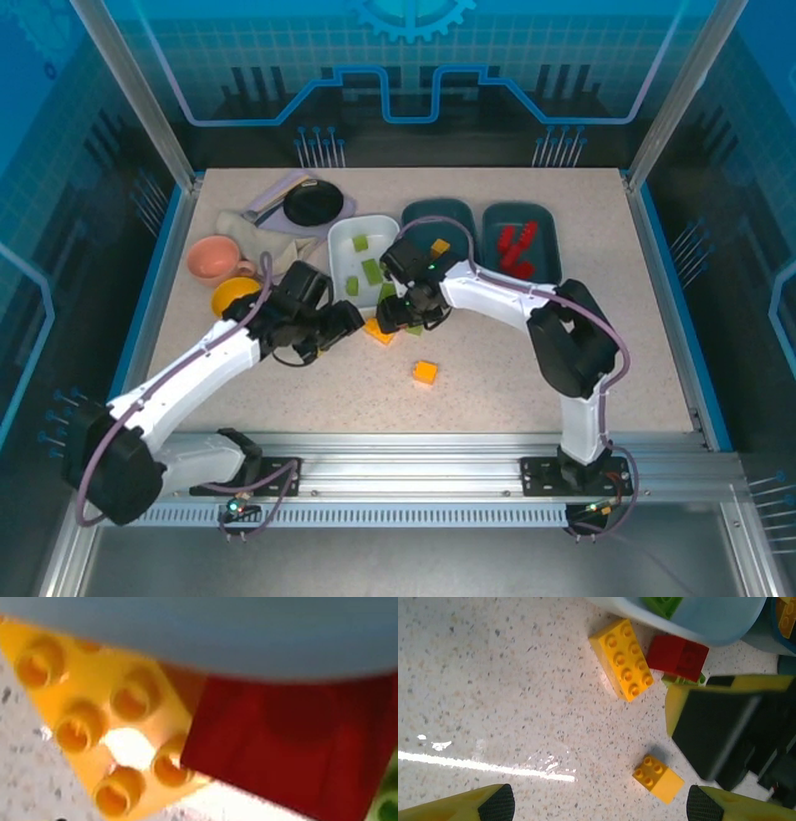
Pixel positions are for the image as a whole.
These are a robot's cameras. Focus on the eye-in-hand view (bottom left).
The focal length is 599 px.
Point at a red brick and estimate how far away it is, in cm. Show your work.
Location: (307, 739)
Opposite edges: (210, 676), (392, 752)
Size in pixels = √((392 − 210)² + (752 − 676)²) = 197 px
Real size ≈ 3.1 cm
Distance = focal length × real size / size in pixels = 599 × 3.1 / 197 = 9.4 cm
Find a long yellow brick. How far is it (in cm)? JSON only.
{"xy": [86, 701], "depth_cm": 12.7}
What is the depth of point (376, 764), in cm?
9.4
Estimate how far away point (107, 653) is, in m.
0.123
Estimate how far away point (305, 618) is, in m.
0.069
